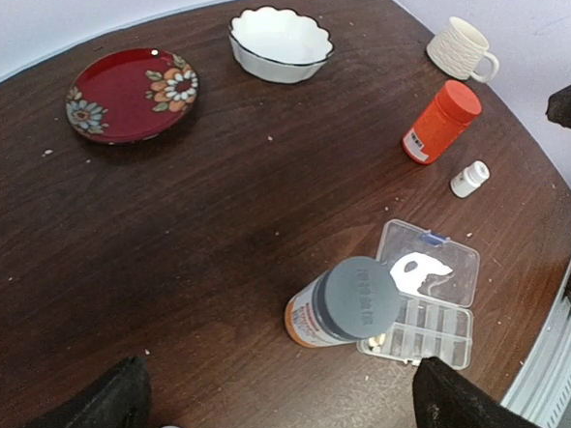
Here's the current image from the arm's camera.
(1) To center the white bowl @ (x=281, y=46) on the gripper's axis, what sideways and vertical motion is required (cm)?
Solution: left: 0.4 centimeters; up: 12.6 centimeters
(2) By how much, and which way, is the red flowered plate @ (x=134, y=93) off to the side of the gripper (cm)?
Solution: left: 17.5 centimeters
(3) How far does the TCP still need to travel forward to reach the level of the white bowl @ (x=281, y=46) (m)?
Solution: 0.416 meters
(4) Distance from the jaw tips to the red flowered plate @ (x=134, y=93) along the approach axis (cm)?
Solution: 30.1 centimeters
